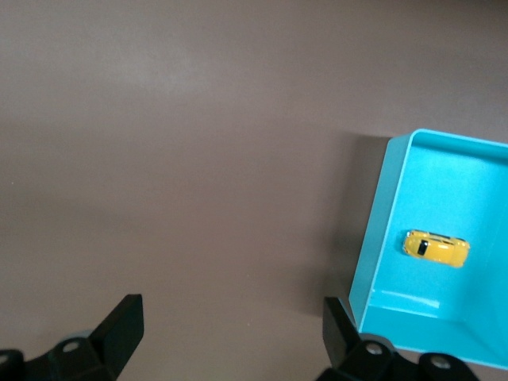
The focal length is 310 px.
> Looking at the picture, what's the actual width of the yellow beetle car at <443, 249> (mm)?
Around 46 millimetres
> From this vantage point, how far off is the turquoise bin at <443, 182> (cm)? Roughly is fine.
Around 51 centimetres
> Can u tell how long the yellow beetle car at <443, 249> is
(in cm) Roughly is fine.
Around 10 centimetres
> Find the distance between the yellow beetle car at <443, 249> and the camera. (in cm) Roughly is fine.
Around 50 centimetres
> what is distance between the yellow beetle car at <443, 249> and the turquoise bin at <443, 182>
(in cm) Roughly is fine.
Around 11 centimetres
